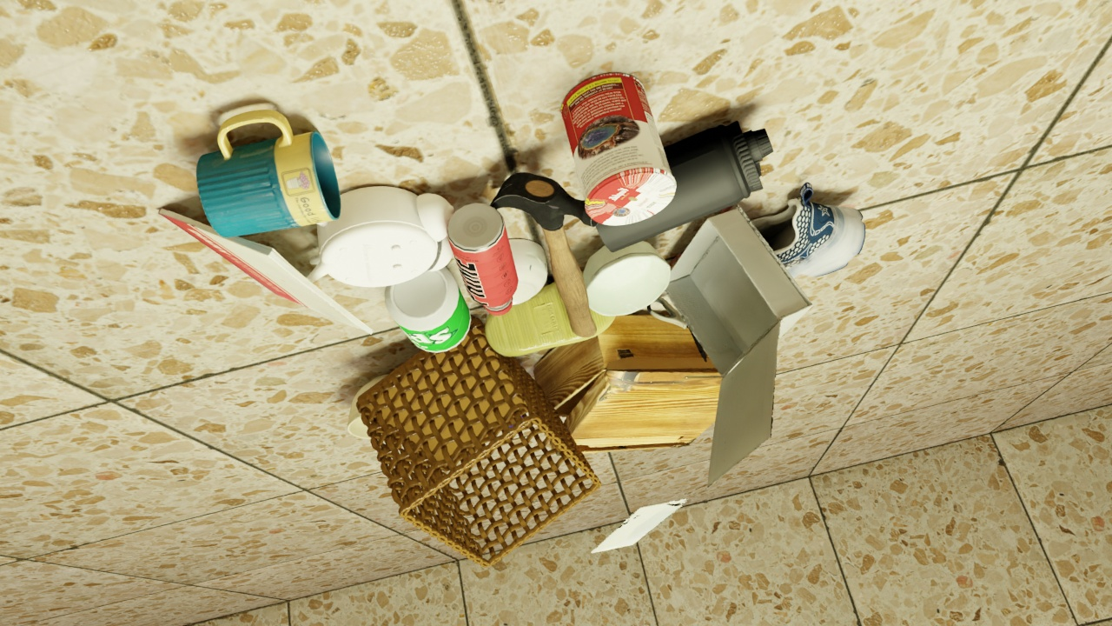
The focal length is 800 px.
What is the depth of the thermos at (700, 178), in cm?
86.9
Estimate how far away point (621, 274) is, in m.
1.014
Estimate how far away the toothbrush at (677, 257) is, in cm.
106.3
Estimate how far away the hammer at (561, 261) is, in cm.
93.7
